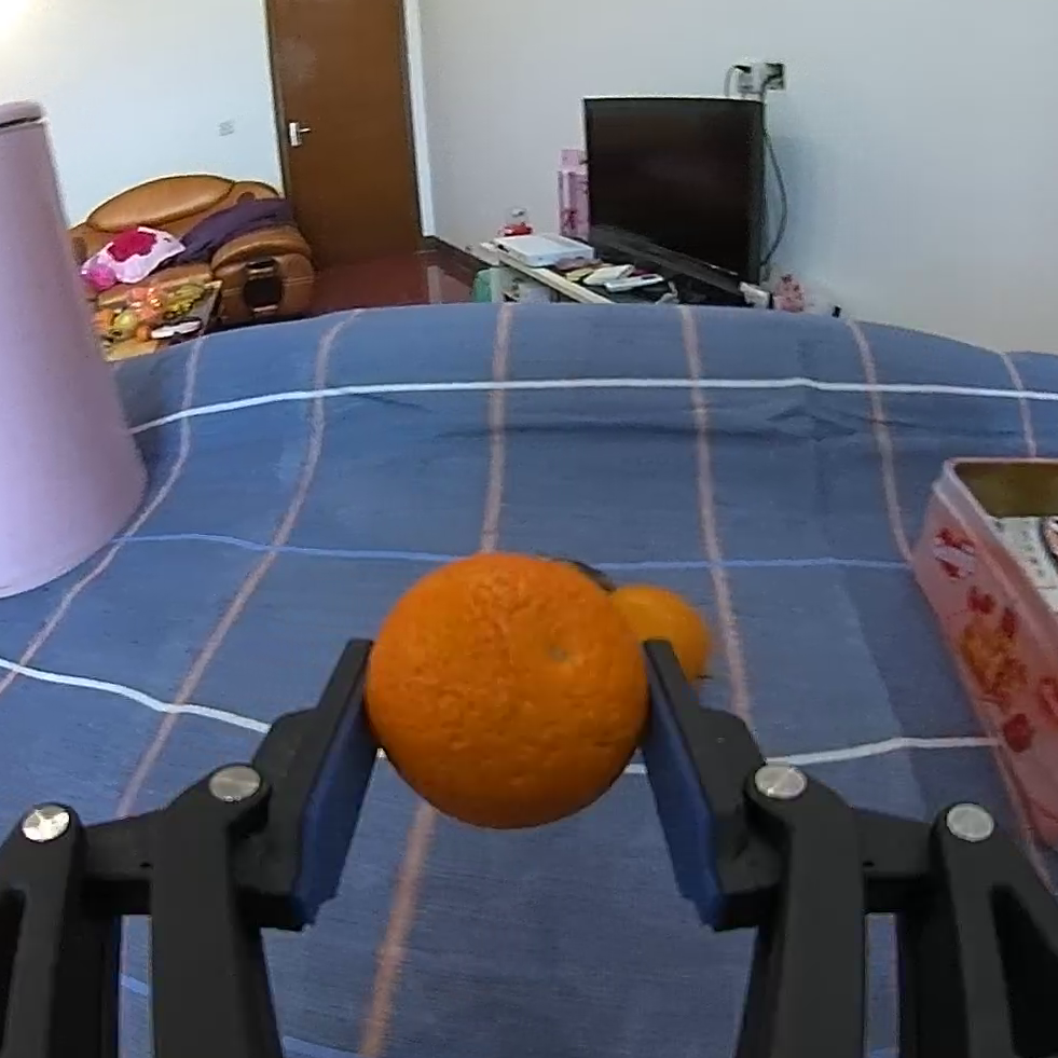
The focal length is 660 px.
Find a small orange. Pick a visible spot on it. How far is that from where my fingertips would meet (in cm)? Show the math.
Where the fingertips would meet: at (506, 662), depth ≈ 13.1 cm
Small orange: at (505, 678), depth ≈ 9.1 cm
Forward = object depth - fingertip depth = 9.1 - 13.1 = -4.0 cm
Right of the fingertips ≈ 0.0 cm
Down from the fingertips ≈ -0.8 cm
Distance = √(forward² + right² + down²) = √((-4.0)² + 0.0² + (-0.8)²) = 4.1 cm
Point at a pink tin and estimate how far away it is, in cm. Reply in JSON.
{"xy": [1039, 674], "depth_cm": 14.5}
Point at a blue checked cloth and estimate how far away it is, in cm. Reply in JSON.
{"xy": [486, 990], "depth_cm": 12.0}
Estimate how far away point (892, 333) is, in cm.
29.2
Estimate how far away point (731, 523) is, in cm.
26.3
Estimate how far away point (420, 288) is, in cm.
345.4
